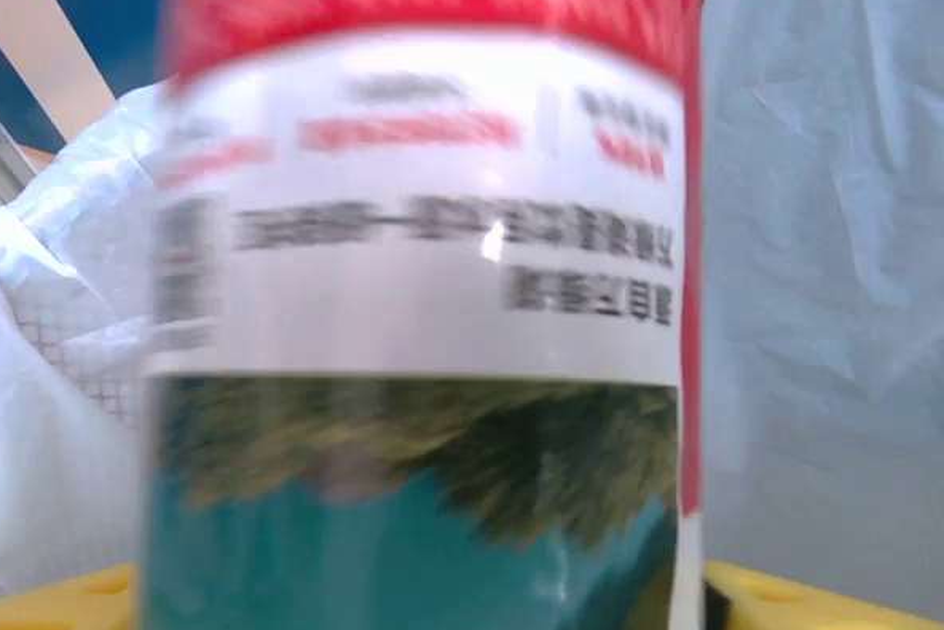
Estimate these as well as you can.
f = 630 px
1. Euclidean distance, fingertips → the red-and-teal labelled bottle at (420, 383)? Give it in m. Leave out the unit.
0.049
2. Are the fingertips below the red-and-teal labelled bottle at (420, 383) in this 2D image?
yes
